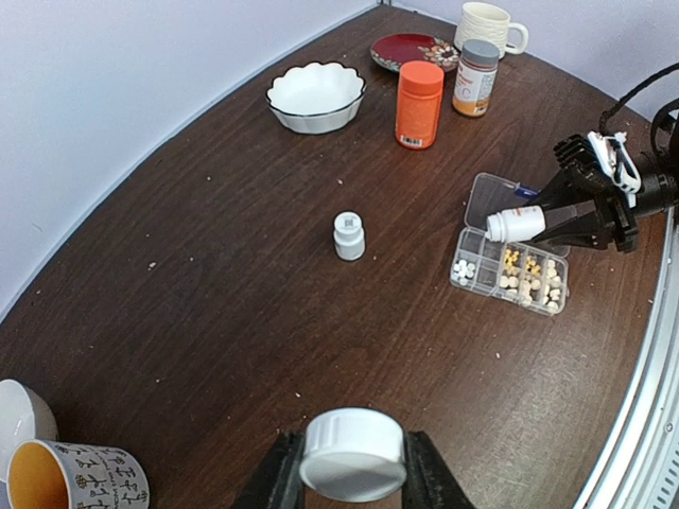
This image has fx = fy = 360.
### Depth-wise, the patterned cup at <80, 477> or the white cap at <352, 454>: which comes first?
white cap

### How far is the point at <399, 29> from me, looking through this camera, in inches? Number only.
24

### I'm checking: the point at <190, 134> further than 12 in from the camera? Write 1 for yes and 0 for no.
1

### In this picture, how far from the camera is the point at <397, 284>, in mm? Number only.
362

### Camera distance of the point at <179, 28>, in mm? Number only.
416

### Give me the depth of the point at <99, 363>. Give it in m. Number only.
0.33

